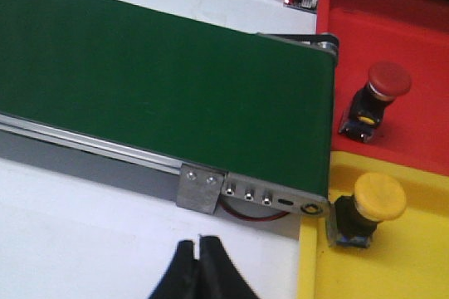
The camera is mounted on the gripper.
For a two-finger grasp, how wide is the red button (meters)?
Answer: about 0.037 meters
Now determine: the red tray or the red button, which is farther from the camera?
Answer: the red tray
